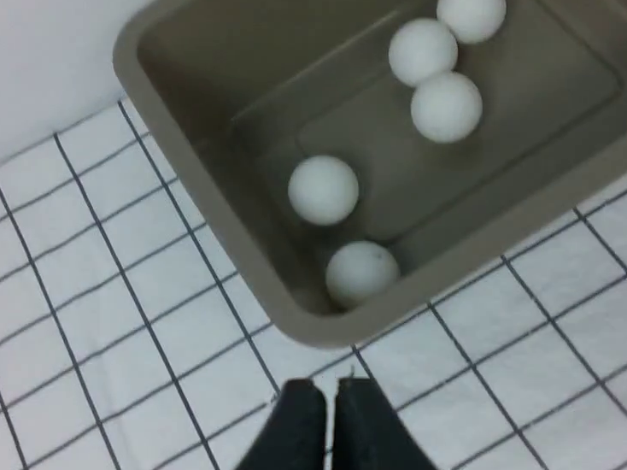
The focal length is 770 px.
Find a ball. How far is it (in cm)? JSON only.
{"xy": [424, 49], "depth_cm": 43.0}
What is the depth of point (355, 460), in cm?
9.2
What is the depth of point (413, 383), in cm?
39.7
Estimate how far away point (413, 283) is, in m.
0.32
